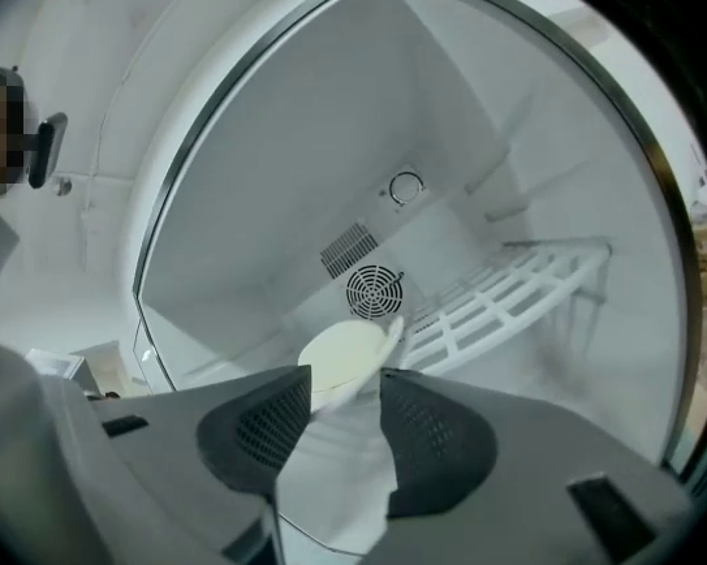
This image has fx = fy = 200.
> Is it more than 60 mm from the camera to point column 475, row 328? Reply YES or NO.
YES
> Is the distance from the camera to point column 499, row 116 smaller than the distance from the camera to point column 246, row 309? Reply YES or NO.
YES
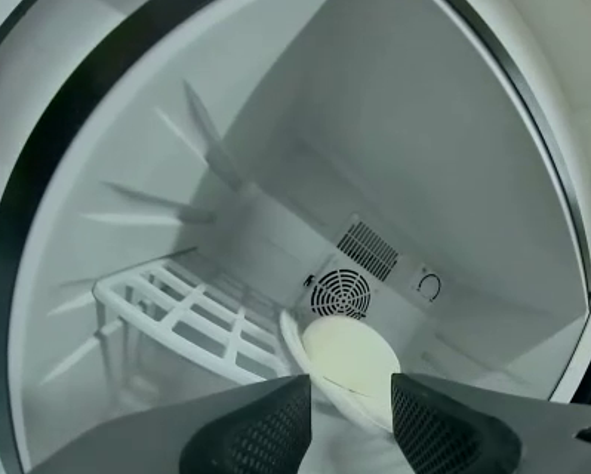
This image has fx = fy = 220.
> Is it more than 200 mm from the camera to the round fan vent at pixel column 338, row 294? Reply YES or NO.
YES
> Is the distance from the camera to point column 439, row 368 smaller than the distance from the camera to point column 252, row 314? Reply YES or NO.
NO
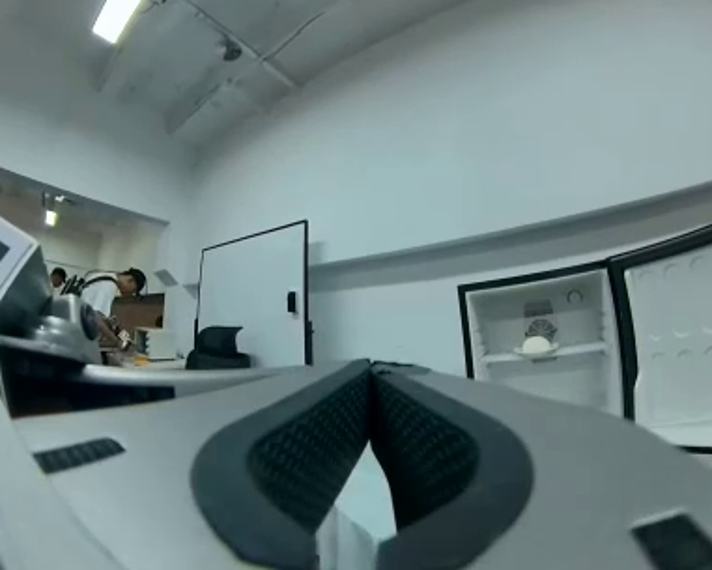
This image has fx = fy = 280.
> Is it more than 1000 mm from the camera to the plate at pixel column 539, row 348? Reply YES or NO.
NO
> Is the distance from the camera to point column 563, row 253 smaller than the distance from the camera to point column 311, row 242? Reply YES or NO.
YES
